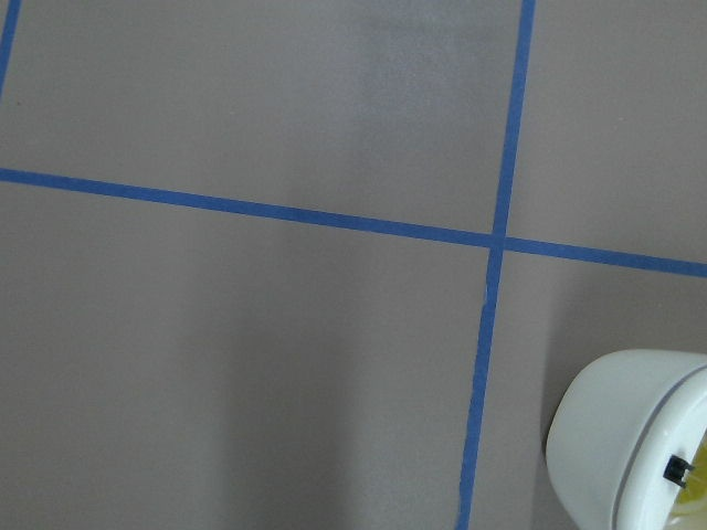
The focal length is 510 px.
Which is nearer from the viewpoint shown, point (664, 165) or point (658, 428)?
point (658, 428)

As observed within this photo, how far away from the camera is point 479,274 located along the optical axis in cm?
37.4

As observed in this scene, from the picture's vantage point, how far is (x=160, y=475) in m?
0.373

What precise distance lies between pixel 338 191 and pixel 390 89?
8.7 centimetres

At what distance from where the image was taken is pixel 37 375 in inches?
15.07

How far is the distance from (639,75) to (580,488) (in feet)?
0.968

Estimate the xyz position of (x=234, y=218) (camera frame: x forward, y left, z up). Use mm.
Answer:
(385, 91, 34)

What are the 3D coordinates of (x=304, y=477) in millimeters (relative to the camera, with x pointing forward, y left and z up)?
(369, 37, -155)

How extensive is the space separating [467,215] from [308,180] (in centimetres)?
12.2

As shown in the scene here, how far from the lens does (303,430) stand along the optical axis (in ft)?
1.219

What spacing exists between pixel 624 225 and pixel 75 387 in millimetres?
423

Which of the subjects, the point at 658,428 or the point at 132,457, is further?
the point at 132,457

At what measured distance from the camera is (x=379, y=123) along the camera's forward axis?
38.5 centimetres

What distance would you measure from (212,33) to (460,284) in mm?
271

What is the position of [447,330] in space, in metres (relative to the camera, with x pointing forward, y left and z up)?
(0.372, -0.068, -0.049)

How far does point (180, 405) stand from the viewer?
1.236 ft

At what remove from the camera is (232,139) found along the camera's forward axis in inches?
15.34

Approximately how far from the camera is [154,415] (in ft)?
1.237

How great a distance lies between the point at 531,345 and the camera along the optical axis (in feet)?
1.211

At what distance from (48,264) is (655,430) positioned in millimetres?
411

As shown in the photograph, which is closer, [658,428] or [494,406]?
[658,428]
